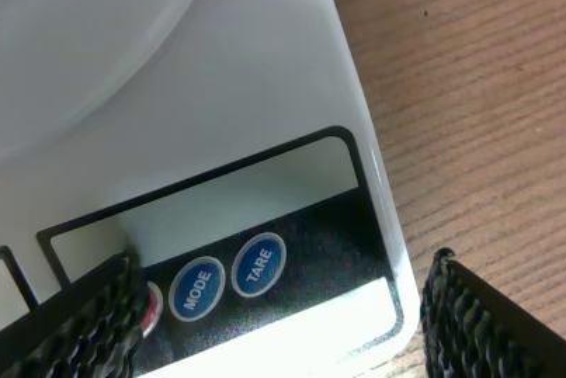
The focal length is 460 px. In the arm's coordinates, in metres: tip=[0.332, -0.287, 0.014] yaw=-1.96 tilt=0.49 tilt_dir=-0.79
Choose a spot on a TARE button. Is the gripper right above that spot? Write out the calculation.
TARE button: pixel (260, 260)
Where the gripper would land: (277, 277)
Gap right in the image ≈ -0.004 m
Gap up in the image ≈ 0.005 m
Image right, in the arm's axes = (cos(yaw), sin(yaw)) = (cos(-1.96), sin(-1.96)) = (-0.379, -0.925)
Image up, in the arm's axes = (-sin(yaw), cos(yaw)) = (0.925, -0.379)
Move = gap right × image right + gap up × image up = -0.004 × (-0.379, -0.925) + 0.005 × (0.925, -0.379) = (0.006, 0.002) m
Target = tip + move = (0.332, -0.287) + (0.006, 0.002) = (0.338, -0.285) m
Length of the move = √(0.006² + 0.002²) = 0.006 m
Lined up (within 0.02 m)? 0.006 < 0.02, so yes
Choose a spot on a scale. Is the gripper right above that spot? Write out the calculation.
Scale: pixel (135, 111)
Where the gripper would land: (277, 277)
Gap right in the image ≈ -0.030 m
Gap up in the image ≈ 0.036 m
Image right, in the arm's axes = (cos(yaw), sin(yaw)) = (cos(-1.96), sin(-1.96)) = (-0.379, -0.925)
Image up, in the arm's axes = (-sin(yaw), cos(yaw)) = (0.925, -0.379)
Move = gap right × image right + gap up × image up = -0.030 × (-0.379, -0.925) + 0.036 × (0.925, -0.379) = (0.045, 0.014) m
Target = tip + move = (0.332, -0.287) + (0.045, 0.014) = (0.377, -0.273) m
Length of the move = √(0.045² + 0.014²) = 0.047 m
Lined up (within 0.02 m)? 0.047 ≥ 0.02, so no
